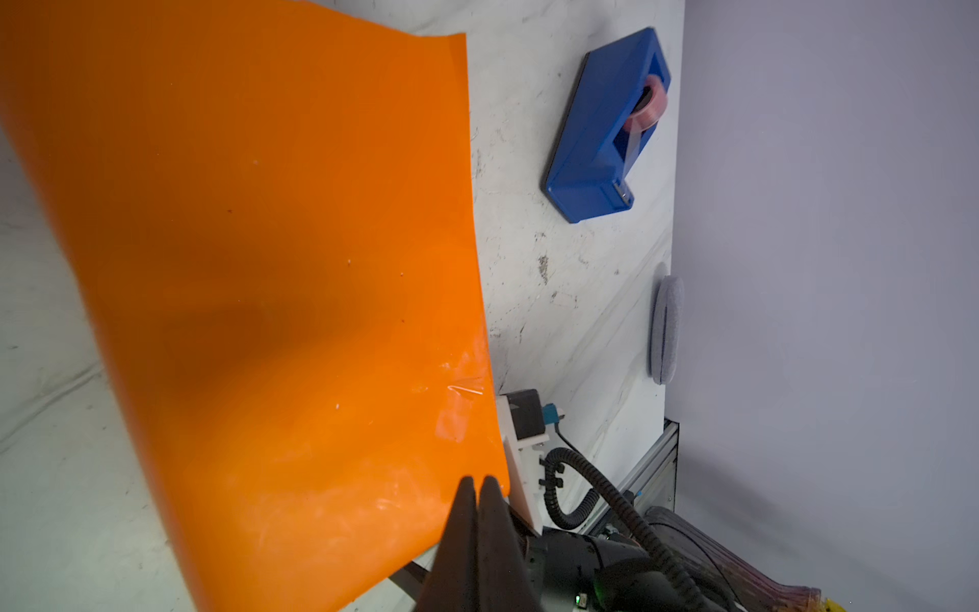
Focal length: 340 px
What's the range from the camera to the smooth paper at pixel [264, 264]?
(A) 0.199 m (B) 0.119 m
B

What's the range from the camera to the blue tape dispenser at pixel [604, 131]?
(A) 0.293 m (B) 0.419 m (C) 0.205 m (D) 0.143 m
A

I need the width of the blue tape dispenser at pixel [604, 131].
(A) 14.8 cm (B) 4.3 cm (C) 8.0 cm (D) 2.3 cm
C

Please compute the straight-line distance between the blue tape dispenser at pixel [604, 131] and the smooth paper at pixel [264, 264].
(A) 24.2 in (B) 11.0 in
B

